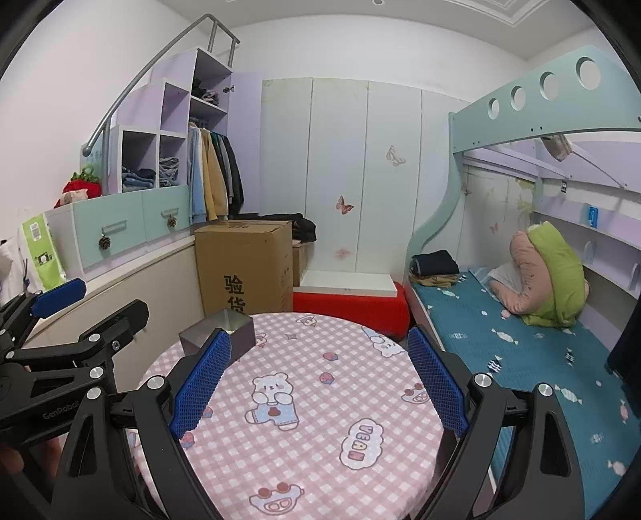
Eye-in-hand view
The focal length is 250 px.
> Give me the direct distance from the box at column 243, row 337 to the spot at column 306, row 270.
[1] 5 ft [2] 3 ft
[1] 5 ft
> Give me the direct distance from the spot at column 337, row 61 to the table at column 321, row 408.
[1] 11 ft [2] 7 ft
[2] 7 ft
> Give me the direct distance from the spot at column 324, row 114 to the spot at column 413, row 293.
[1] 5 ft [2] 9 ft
[1] 5 ft
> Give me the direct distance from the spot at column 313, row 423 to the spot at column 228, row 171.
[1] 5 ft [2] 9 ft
[1] 5 ft
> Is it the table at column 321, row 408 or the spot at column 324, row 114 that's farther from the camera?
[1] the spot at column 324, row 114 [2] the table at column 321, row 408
[1] the spot at column 324, row 114
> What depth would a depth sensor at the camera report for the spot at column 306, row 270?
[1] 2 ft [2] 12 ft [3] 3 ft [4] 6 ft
[4] 6 ft
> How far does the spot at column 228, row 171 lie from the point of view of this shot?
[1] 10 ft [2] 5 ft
[2] 5 ft
